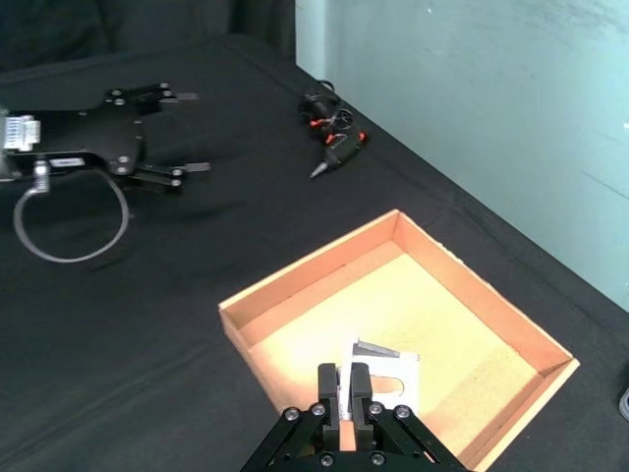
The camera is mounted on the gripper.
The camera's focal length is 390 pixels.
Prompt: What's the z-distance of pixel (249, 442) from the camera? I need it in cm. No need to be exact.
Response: 28 centimetres.

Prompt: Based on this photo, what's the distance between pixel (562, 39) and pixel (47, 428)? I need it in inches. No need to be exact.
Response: 30 inches.

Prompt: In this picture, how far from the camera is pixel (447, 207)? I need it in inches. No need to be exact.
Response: 18 inches.

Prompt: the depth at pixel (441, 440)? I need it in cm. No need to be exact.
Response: 29 centimetres.

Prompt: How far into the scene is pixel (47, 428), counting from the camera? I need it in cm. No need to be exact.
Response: 27 centimetres.

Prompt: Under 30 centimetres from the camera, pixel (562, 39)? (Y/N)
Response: N.

